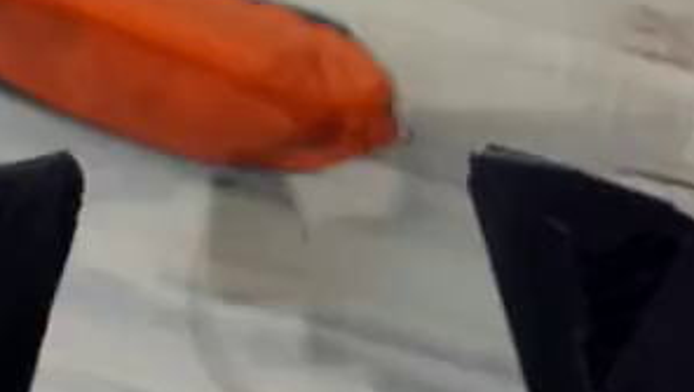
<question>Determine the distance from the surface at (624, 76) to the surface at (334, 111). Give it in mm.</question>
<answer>Approximately 171 mm.</answer>
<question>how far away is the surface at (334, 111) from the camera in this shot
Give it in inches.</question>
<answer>Roughly 14.6 in.</answer>
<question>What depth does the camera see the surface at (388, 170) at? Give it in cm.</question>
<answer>Close to 44.8 cm.</answer>
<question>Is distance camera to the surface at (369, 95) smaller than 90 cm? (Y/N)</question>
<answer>Y</answer>
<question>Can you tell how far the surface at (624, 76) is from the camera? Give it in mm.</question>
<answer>Approximately 453 mm.</answer>
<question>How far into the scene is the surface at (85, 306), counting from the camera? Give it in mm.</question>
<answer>It's 442 mm away.</answer>
